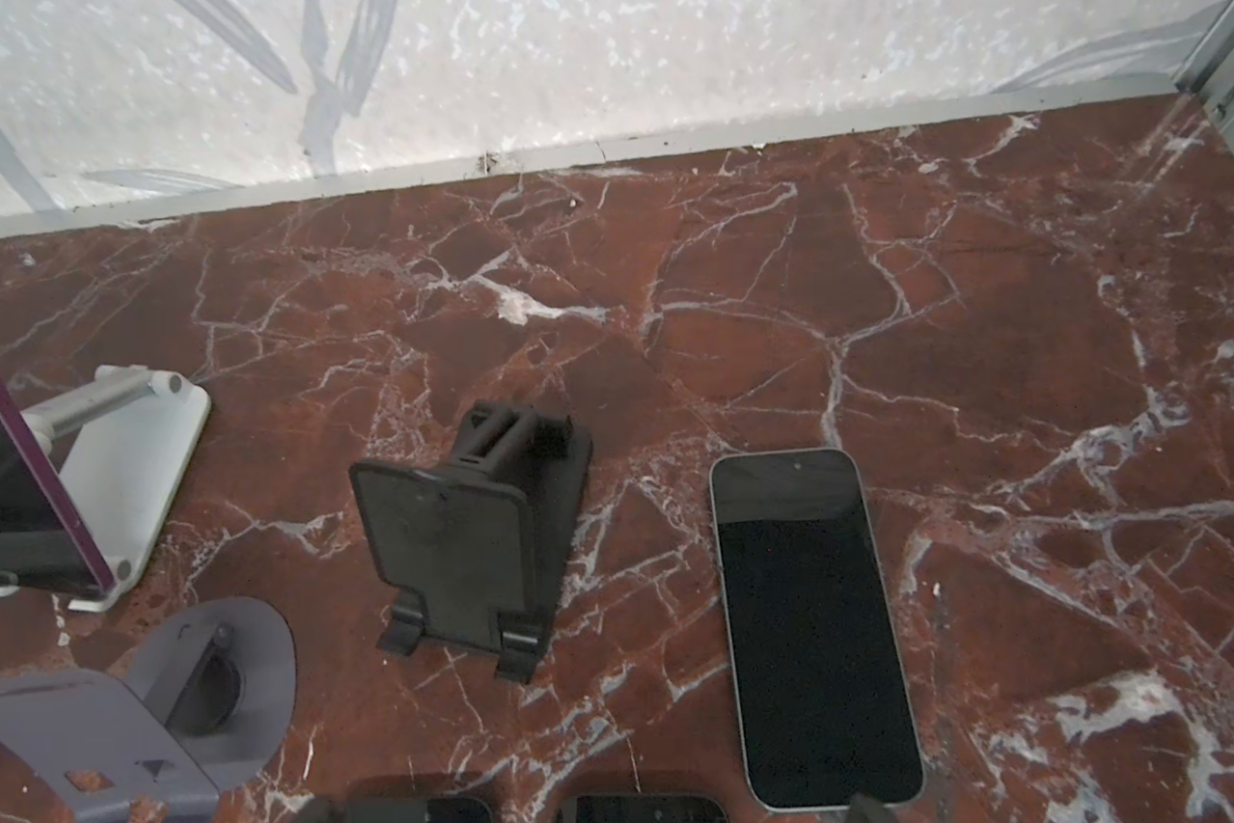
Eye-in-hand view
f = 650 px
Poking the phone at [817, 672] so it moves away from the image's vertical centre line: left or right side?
left

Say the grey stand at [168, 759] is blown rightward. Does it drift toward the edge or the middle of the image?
the middle

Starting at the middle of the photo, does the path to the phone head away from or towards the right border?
towards

